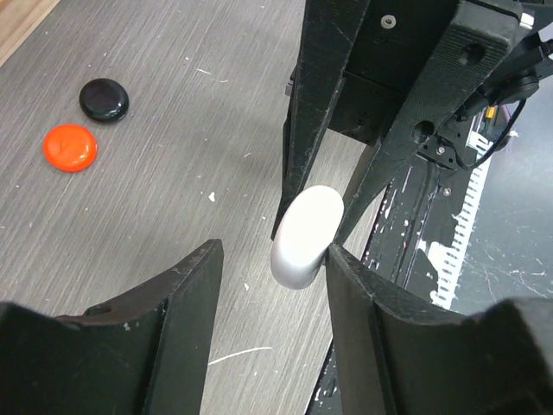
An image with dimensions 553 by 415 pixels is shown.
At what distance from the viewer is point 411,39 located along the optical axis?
131mm

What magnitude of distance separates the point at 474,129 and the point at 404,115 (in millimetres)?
417

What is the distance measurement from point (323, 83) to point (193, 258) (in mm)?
85

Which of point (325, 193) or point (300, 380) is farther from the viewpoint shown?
point (300, 380)

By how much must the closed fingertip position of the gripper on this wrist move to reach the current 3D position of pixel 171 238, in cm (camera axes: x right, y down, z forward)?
(-11.1, 1.5, 21.6)

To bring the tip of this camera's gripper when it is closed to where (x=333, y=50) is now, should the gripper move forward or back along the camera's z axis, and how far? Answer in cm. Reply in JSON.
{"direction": "back", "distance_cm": 2.2}

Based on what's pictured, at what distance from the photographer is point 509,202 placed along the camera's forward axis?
46.3 cm

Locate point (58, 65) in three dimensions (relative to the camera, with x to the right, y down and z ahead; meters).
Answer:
(-0.241, -0.158, 0.369)

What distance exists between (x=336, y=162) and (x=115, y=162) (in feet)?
0.838

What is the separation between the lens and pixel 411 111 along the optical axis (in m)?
0.133

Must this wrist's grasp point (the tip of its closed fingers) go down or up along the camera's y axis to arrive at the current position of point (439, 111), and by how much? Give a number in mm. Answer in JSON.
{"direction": "up", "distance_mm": 55}

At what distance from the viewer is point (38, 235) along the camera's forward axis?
1.111 ft

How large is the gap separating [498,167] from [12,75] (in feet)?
1.998

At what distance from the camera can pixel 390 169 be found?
147 mm

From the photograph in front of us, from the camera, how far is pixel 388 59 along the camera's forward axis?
14.4cm

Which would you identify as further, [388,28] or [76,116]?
[76,116]

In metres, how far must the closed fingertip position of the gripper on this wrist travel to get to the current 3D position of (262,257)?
0.237

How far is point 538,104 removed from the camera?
19.79 inches

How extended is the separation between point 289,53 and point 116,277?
1.100 ft

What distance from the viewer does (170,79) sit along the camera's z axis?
393 mm

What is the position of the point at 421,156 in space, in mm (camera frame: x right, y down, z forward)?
(191, -69, 446)

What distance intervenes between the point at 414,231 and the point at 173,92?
13.32 inches

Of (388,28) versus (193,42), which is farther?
(193,42)

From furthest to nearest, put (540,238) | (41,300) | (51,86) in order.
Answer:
(540,238), (51,86), (41,300)

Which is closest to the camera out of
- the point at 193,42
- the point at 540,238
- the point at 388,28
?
the point at 388,28

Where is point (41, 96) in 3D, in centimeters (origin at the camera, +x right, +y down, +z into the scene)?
(-25.2, -12.1, 36.0)

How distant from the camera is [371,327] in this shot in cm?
7.5
